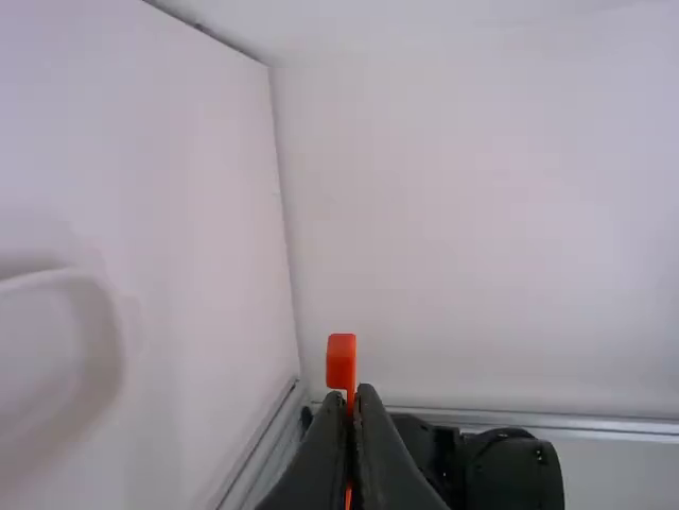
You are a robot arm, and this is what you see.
farther from camera: the spot at (99, 153) or the spot at (278, 24)?
Answer: spot at (278, 24)
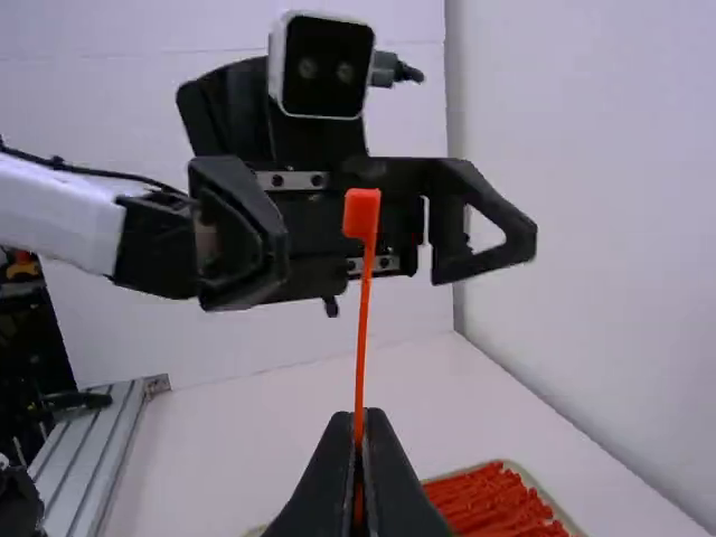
farther from camera: the spot at (374, 380) or the spot at (232, 92)?
Answer: spot at (374, 380)
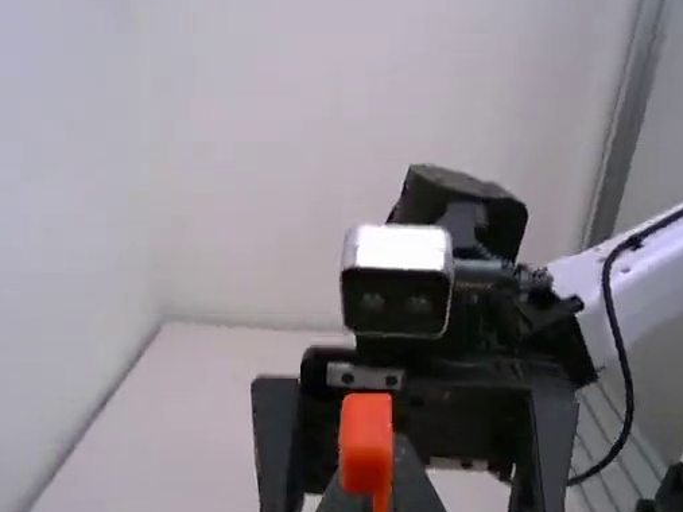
farther from camera: the spot at (598, 8) or the spot at (204, 171)?
Answer: spot at (204, 171)
